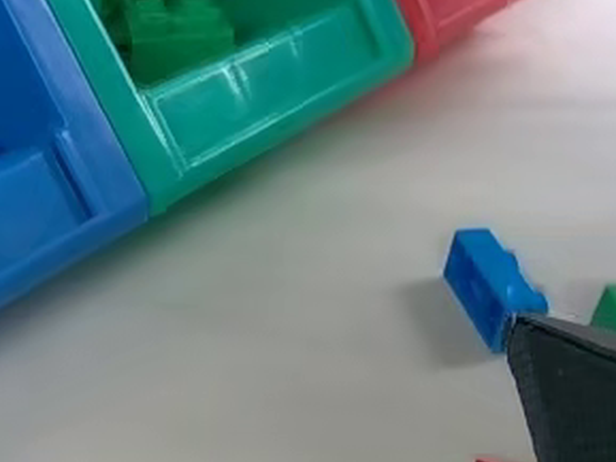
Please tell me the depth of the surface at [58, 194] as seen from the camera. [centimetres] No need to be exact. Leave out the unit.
19
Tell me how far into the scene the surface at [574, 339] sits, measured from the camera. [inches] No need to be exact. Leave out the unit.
4
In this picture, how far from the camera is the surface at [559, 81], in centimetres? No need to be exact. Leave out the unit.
34
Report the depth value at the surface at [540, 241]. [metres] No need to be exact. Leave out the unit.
0.25
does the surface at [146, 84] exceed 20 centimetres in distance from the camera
Yes
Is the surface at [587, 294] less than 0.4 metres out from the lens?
Yes
